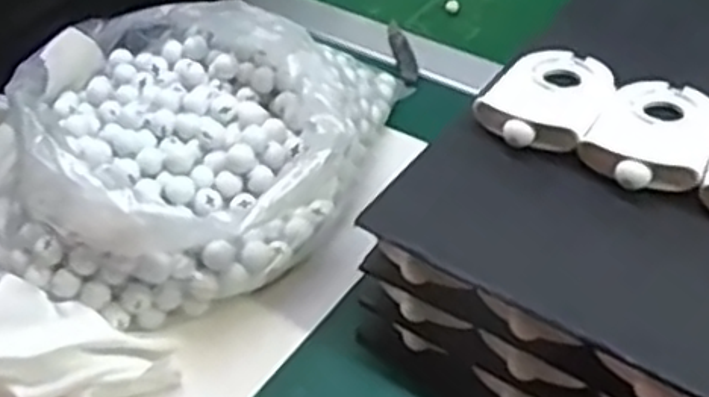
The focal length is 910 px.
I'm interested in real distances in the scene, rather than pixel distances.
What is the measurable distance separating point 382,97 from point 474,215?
0.18 m

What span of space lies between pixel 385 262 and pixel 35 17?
1.073 ft

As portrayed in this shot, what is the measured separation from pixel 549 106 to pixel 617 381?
0.15 m

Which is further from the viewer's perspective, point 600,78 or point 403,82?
point 403,82

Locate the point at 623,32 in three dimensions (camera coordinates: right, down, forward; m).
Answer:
(0.165, -0.102, 0.569)

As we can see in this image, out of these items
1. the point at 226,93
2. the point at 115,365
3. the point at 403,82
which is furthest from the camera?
the point at 403,82

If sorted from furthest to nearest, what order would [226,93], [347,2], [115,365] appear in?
[347,2]
[226,93]
[115,365]

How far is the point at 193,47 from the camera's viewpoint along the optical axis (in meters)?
0.60

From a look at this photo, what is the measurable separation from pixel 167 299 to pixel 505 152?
0.20m

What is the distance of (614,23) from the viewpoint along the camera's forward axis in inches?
22.59

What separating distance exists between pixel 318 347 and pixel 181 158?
0.13 m

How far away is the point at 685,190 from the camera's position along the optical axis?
17.73 inches

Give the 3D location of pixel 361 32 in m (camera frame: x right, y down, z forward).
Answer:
(0.006, -0.145, 0.798)

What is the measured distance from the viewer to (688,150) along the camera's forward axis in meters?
0.46

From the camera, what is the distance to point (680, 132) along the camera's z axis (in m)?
0.48

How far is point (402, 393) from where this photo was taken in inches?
18.88

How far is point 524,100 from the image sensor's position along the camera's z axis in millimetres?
496

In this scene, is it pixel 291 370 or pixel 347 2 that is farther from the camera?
pixel 347 2

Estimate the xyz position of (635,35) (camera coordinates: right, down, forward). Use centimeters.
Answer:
(17.3, -10.0, 56.9)

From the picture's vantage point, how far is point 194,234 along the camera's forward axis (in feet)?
1.54

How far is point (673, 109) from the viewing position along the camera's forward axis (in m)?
0.49

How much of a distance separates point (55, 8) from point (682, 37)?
42.1 centimetres
